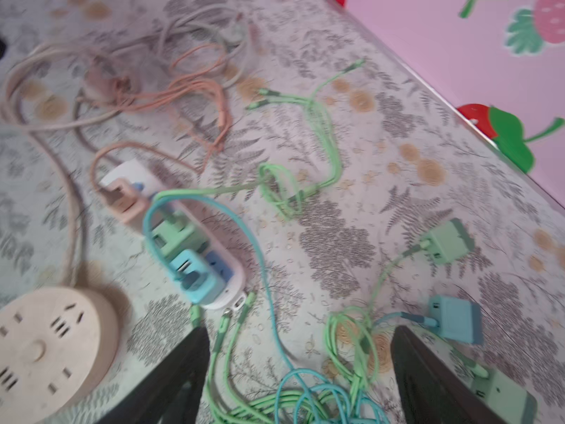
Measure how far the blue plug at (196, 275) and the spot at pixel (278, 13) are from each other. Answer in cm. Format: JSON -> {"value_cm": 44.5}
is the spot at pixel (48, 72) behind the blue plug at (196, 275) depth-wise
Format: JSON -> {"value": true}
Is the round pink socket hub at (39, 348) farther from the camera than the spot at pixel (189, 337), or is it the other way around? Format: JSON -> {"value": "round pink socket hub at (39, 348)"}
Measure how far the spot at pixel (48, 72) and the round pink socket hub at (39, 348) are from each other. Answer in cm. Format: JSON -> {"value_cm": 34.0}
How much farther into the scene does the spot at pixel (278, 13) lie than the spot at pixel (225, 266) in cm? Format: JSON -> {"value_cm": 17.0}
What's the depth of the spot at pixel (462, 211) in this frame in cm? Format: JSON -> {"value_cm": 31.4}
